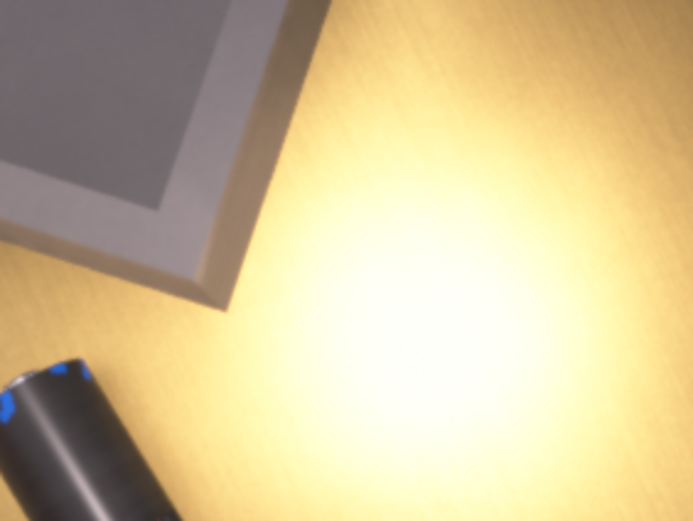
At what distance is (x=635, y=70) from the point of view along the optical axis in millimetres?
125

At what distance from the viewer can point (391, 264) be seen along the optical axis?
0.120 meters

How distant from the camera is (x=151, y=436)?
116 mm

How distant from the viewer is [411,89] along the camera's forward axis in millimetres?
124

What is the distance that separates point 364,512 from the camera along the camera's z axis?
0.379 feet
